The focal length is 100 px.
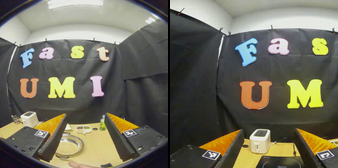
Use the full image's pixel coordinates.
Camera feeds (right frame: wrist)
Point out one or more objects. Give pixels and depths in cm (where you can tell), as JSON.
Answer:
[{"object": "small white toaster", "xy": [259, 141], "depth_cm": 53.8}, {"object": "light wooden table", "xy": [247, 167]}]

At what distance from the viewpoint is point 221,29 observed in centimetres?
113.7

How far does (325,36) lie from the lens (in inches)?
33.91

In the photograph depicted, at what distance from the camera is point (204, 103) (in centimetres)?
86.1

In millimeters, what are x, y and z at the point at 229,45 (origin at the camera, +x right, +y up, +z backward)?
(-313, 539, -1145)

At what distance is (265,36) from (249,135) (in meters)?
1.212

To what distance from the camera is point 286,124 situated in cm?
81.6

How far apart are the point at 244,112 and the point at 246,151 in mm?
424

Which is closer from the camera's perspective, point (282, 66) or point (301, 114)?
point (301, 114)

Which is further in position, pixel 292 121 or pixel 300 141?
pixel 292 121

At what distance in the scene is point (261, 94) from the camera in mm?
931

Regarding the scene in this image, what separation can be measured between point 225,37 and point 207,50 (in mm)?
383

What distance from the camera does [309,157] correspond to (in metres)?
0.059

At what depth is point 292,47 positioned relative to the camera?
0.940 meters

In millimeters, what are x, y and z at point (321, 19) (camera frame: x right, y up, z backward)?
(923, 1109, -942)

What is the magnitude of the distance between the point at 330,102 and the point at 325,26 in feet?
3.847

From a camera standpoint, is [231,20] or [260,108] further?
[231,20]

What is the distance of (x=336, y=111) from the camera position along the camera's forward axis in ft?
2.204
